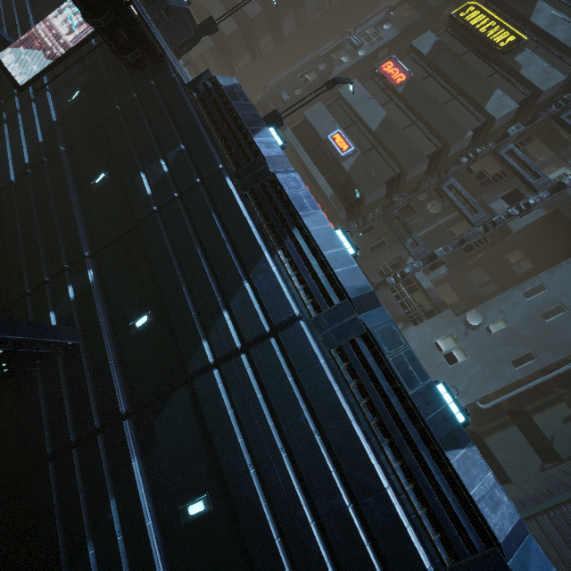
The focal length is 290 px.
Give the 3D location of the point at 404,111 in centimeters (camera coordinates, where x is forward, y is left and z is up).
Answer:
(1972, -823, 1199)

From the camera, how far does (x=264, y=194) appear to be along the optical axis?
32.5ft

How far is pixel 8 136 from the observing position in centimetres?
1424

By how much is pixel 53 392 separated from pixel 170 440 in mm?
4581

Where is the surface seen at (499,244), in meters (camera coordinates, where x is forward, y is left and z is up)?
(20.23, -15.14, 2.94)

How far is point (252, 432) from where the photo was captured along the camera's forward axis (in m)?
7.30

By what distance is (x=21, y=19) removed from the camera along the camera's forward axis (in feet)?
56.0

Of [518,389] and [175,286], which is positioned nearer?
[175,286]

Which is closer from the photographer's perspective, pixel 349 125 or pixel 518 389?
pixel 518 389

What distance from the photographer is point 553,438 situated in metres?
16.4

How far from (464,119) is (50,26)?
25.5 m

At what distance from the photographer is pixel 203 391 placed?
794 cm

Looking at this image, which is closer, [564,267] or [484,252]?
[564,267]

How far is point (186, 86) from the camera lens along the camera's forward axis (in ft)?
39.8

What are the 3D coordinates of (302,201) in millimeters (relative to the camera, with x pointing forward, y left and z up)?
(9547, -582, 2819)

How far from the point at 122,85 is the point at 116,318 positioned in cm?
1052

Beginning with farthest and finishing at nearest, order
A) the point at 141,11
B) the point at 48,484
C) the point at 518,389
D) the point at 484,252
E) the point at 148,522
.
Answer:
the point at 484,252 > the point at 518,389 > the point at 141,11 > the point at 48,484 > the point at 148,522

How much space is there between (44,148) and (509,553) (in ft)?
69.3

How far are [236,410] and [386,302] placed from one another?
14536mm

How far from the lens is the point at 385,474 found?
666 cm

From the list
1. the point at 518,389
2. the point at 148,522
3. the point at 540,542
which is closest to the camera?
the point at 148,522

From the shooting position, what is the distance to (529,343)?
656 inches

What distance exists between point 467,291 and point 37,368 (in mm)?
26032
